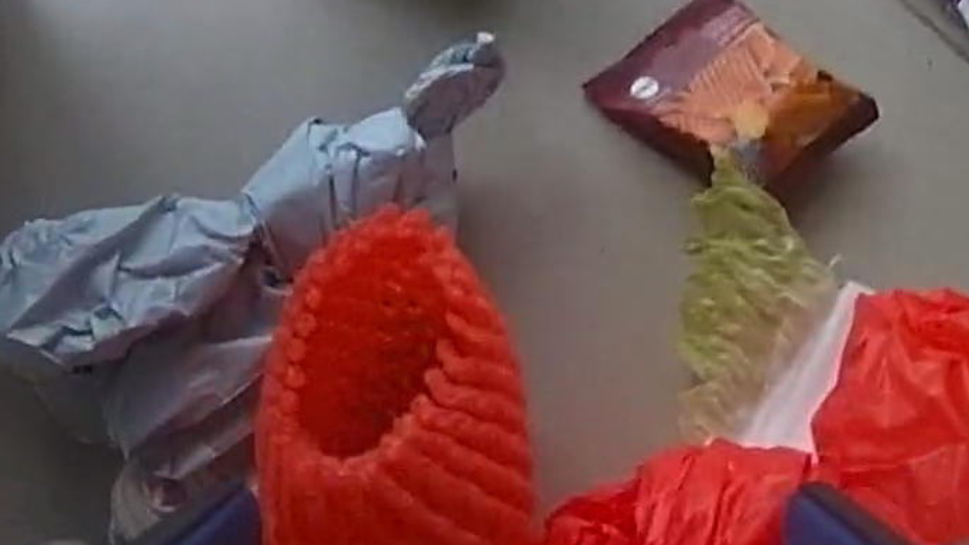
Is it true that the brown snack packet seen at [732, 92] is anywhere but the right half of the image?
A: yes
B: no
B

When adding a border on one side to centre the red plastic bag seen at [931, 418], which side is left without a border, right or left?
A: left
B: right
A

